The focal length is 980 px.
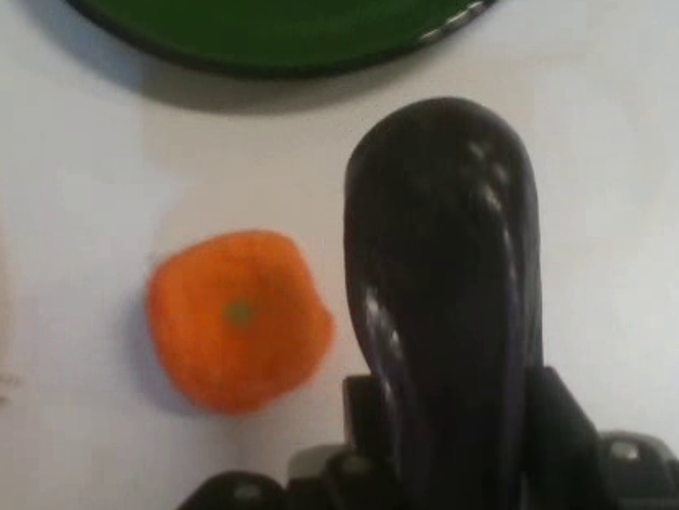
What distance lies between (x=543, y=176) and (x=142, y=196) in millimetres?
145

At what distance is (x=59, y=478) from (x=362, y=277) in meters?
0.20

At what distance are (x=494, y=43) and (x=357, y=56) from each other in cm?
6.1

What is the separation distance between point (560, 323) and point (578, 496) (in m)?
0.21

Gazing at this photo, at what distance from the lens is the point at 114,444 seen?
337mm

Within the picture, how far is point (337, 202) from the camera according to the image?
358 mm

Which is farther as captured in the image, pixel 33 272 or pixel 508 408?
pixel 33 272

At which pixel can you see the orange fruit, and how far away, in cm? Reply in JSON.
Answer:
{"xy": [238, 320], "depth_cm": 29.9}

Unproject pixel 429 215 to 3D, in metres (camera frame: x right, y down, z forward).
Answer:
(0.016, -0.007, 0.177)

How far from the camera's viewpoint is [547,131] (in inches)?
14.39

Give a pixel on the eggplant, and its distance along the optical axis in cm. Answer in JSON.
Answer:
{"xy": [445, 313], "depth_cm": 17.7}

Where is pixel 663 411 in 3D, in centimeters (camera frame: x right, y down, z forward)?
(11.0, 5.3, 34.6)

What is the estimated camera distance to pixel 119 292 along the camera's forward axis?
0.35m

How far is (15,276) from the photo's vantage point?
0.35m

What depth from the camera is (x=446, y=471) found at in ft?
0.57

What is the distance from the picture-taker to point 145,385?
0.34m

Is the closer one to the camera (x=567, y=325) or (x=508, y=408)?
(x=508, y=408)

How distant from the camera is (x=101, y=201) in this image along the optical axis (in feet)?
1.17

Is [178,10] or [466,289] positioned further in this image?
[178,10]
